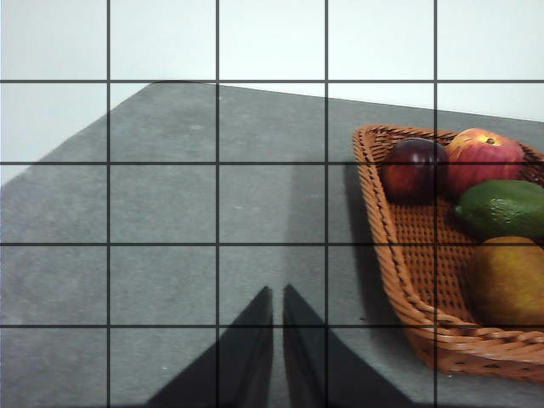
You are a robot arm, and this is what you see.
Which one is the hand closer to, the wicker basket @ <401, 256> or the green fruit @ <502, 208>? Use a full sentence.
Comparing distances from the fingertips to the wicker basket @ <401, 256> and to the green fruit @ <502, 208>, the shorter one belongs to the wicker basket.
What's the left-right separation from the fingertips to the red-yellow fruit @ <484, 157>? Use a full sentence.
Centering the tool tip on the red-yellow fruit @ <484, 157> calls for a sideways translation of 18.8 cm to the right.
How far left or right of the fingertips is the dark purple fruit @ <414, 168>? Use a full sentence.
The lateral shift required before the jaws line up with the dark purple fruit @ <414, 168> is 12.5 cm to the right.
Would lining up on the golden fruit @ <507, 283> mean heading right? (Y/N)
Y
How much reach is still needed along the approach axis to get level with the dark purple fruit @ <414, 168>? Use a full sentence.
To be level with the dark purple fruit @ <414, 168>, the gripper must still advance 24.3 cm.
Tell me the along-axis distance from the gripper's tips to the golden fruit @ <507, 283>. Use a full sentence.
The approach depth from the fingertips to the golden fruit @ <507, 283> is about 11.1 cm.
